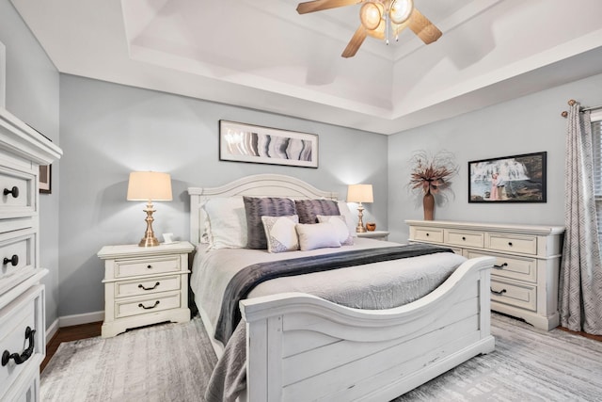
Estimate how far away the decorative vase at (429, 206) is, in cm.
366.4
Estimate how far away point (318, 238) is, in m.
2.32
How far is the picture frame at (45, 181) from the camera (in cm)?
211.1
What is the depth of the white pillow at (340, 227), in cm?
255.1
